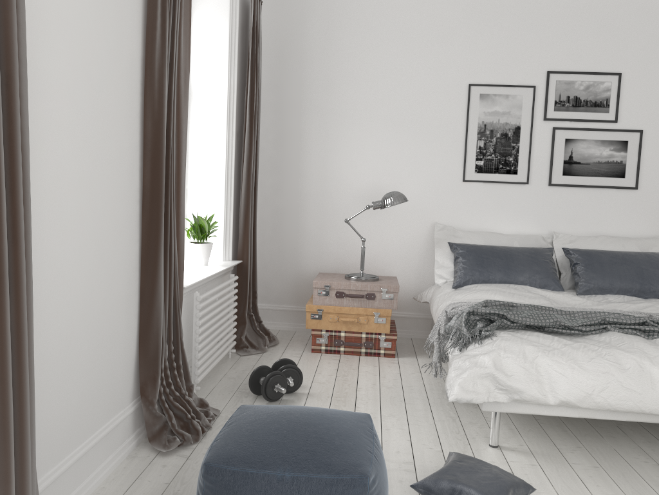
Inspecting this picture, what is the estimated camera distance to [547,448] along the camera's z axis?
2797mm

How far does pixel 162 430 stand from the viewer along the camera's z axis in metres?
2.66

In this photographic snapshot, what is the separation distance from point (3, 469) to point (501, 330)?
2366mm

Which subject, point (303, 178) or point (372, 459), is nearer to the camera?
point (372, 459)

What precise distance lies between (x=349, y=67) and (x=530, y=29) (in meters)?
1.52

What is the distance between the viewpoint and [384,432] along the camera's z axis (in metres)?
2.90

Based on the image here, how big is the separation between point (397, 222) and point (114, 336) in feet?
9.80

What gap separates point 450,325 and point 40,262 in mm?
2216

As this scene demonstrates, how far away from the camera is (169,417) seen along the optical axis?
8.70ft

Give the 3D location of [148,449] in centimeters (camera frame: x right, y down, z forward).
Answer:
(-82, 92, 260)

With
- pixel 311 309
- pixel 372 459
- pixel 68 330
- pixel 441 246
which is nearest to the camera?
pixel 372 459

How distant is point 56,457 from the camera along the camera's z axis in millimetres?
1975

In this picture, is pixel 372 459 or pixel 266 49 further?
pixel 266 49

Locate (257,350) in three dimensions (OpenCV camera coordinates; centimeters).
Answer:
(-54, 77, 430)

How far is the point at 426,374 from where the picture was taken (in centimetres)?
391

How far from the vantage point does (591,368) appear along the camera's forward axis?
2.61m

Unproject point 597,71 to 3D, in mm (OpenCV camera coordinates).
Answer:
(2202, -1446, 4689)

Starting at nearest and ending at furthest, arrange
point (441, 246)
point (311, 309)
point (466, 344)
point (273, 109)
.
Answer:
point (466, 344) < point (311, 309) < point (441, 246) < point (273, 109)

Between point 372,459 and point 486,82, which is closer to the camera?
point 372,459

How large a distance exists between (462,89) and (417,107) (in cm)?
39

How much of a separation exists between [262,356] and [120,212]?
2086 millimetres

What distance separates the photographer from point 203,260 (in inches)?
154

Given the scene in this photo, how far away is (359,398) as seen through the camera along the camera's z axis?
339cm
